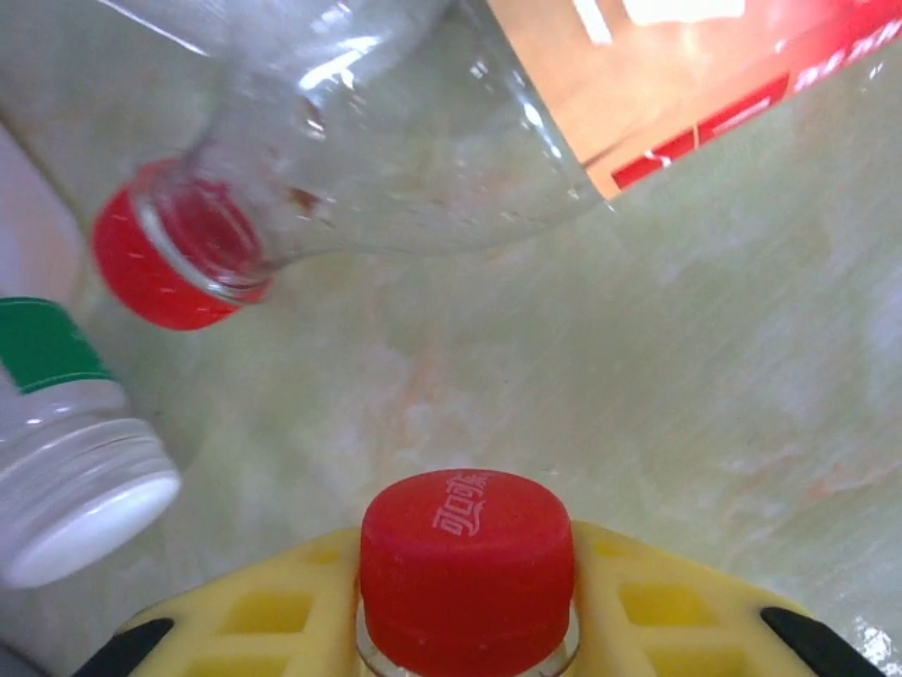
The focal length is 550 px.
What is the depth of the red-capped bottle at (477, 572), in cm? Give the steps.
Real size ≈ 2.8 cm
Edge pixels: (360, 572), (574, 572)
Size in pixels = 574 - 360 = 214 px
Depth = focal length · real size / size in pixels = 550 · 2.8 / 214 = 7.2 cm
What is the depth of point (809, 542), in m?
0.098
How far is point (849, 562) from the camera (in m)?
0.096
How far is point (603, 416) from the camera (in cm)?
11.1
